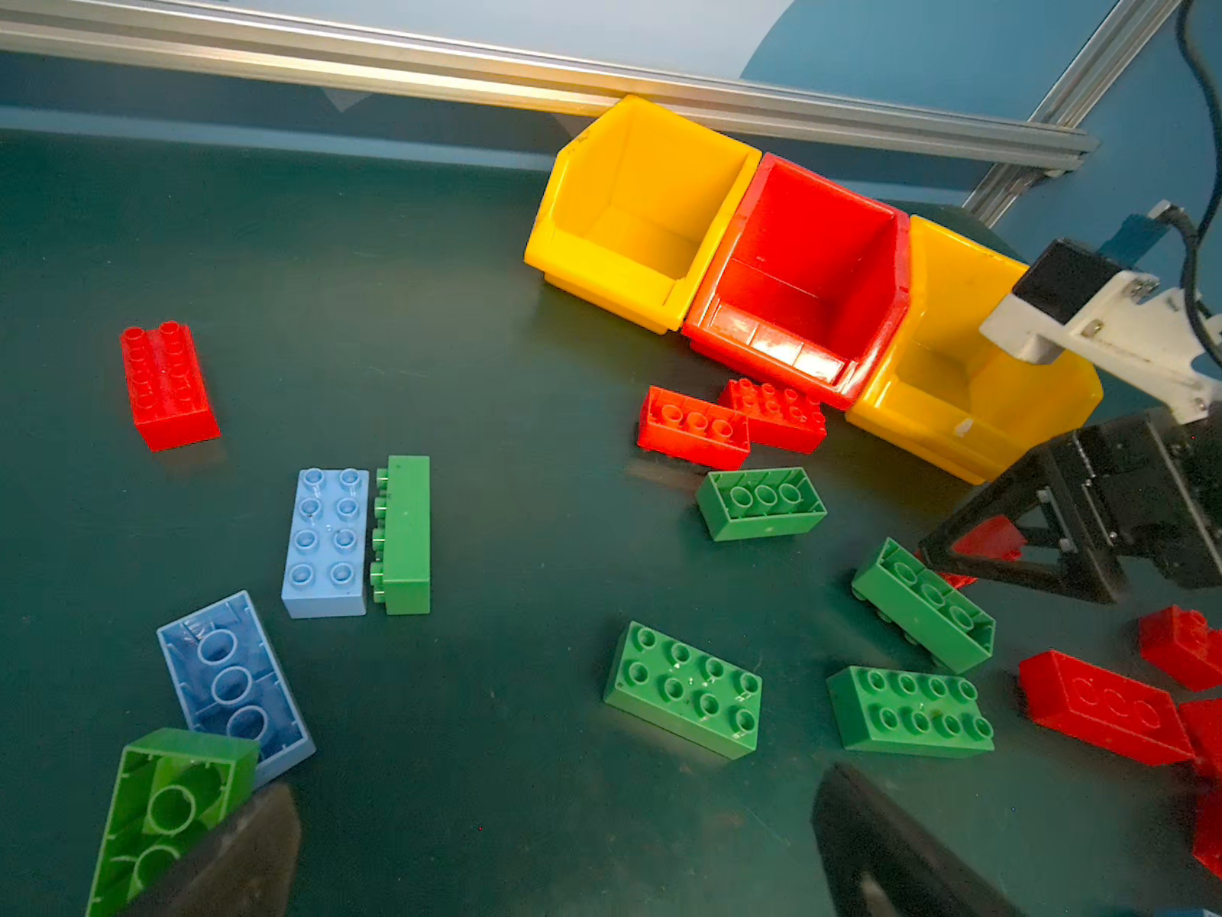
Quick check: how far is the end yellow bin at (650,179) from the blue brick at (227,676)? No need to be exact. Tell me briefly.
That's roughly 452 millimeters.
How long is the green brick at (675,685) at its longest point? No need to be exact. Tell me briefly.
Best guess, 66 millimeters.
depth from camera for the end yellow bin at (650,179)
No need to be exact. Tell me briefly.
Maybe 438 millimeters.
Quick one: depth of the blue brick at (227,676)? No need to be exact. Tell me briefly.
Somewhere near 189 millimeters.
